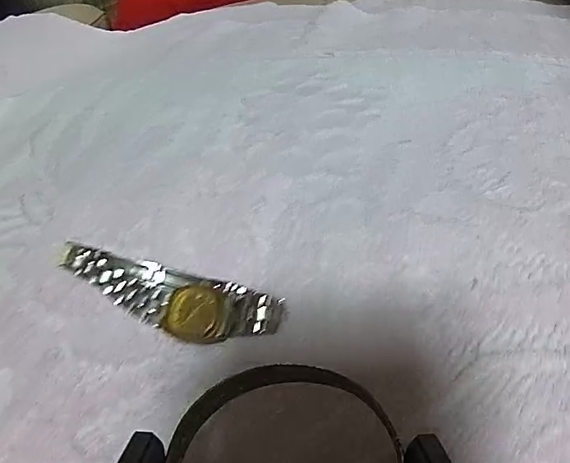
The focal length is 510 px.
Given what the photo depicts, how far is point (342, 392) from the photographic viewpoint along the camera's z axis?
0.126 meters

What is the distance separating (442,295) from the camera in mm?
164

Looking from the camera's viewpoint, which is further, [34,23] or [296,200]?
[34,23]

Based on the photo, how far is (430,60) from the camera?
11.71 inches

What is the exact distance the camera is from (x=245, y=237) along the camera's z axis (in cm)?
20.8

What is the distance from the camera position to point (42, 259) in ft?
0.748

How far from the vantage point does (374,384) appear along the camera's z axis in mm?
145

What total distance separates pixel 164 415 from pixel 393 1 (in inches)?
15.61

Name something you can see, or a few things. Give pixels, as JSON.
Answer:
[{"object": "dark metal bangle", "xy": [287, 387]}]

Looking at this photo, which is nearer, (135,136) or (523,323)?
(523,323)

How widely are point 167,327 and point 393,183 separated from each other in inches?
4.33

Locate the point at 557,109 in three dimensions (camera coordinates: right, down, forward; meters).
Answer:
(0.142, -0.069, 0.235)

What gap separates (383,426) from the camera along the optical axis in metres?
0.117

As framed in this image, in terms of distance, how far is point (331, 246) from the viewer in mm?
193

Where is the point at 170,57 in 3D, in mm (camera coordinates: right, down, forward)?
(-97, -153, 414)

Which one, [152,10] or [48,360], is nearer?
[48,360]

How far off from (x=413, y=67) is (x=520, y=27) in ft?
0.362

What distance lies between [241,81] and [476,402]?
10.26 inches
